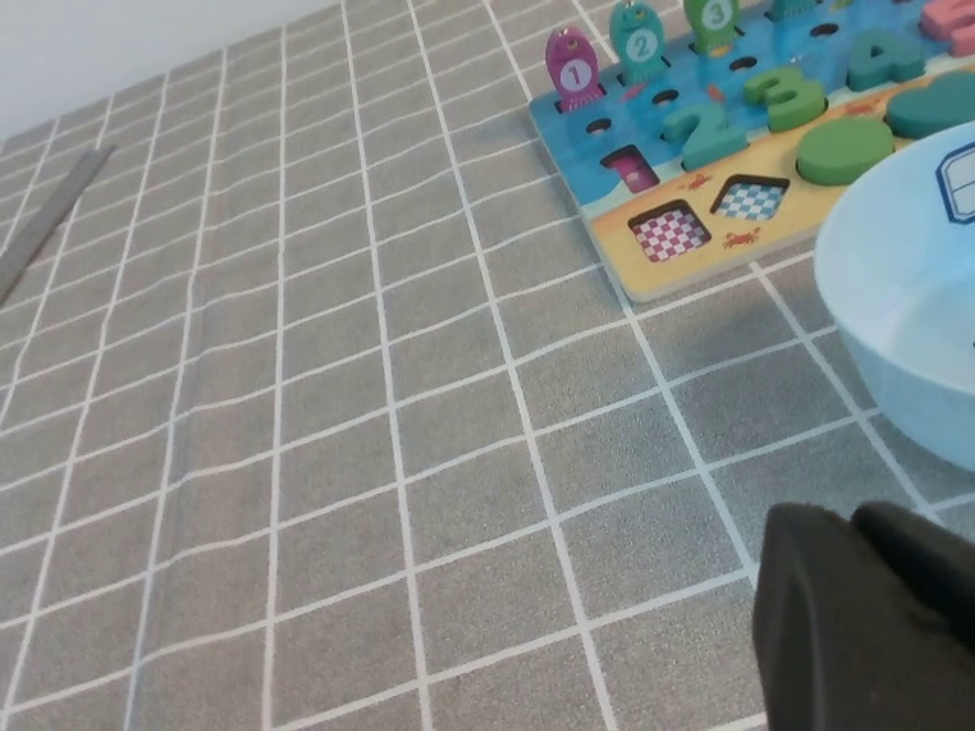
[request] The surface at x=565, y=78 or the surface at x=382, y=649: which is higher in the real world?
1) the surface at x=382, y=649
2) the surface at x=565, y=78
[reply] 2
